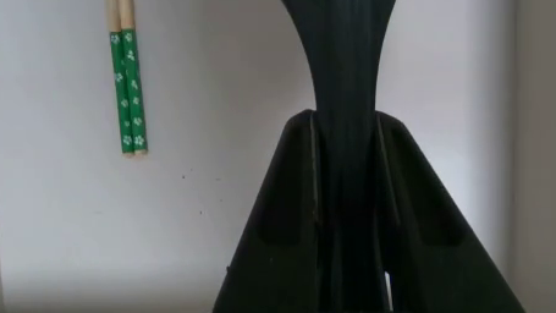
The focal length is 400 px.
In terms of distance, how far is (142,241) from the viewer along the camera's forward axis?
0.274 m

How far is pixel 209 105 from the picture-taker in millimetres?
254

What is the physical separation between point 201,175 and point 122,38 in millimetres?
96

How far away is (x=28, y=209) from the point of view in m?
0.267

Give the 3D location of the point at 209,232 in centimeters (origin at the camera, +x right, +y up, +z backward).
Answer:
(-4.4, -5.0, -27.1)

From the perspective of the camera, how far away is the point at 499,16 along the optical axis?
0.766 feet

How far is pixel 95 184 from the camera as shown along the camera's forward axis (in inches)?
10.45

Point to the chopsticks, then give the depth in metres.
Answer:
(125,49), 0.242 metres

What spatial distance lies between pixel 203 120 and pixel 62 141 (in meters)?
0.088

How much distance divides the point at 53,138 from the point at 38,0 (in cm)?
8.3

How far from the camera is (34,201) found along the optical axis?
266 mm

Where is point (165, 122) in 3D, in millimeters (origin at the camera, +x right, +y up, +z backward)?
(-70, 21, -256)

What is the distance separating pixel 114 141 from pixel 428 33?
0.210 m

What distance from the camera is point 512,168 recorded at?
244mm

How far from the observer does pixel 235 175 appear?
262 mm
